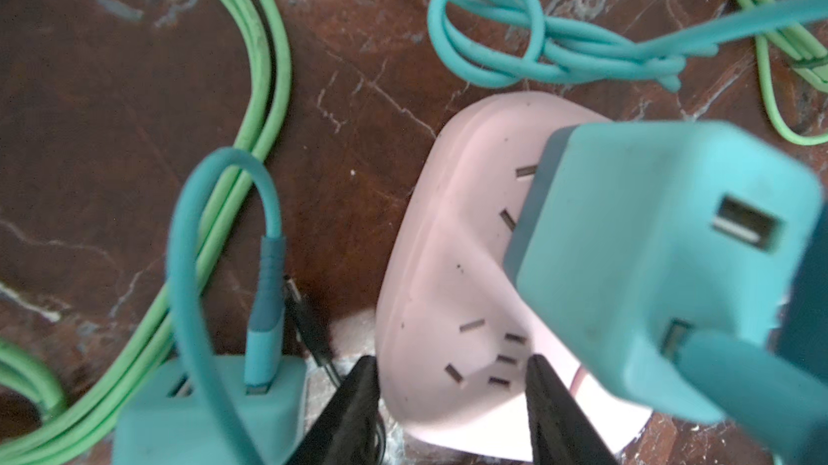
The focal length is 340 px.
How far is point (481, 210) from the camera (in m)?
0.086
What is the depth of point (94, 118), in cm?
8.9
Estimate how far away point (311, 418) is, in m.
0.115
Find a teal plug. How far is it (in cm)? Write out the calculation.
Position in the image: (669, 215)
Opposite edges: (598, 379), (708, 122)
Size in pixels = sqrt((708 - 598)**2 + (379 - 122)**2) = 280 px
Real size ~ 3.7 cm
Depth = focal length * real size / size in pixels = 340 * 3.7 / 280 = 4.5 cm
